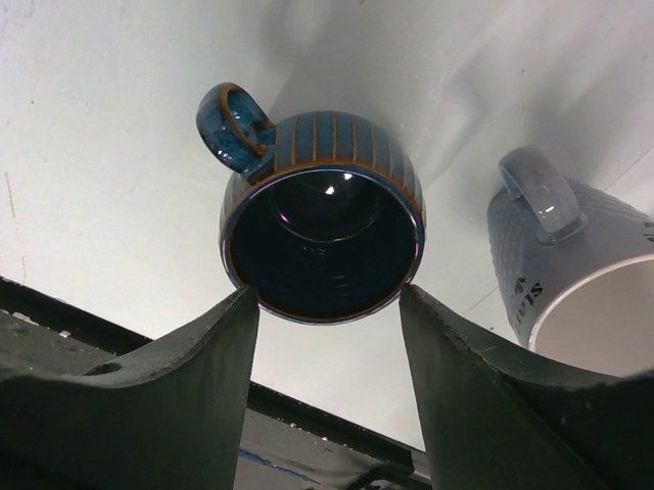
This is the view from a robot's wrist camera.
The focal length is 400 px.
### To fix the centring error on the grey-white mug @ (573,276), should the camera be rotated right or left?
right

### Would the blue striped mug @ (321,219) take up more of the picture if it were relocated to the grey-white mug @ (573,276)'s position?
yes

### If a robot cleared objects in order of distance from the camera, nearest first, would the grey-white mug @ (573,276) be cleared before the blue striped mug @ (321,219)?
yes

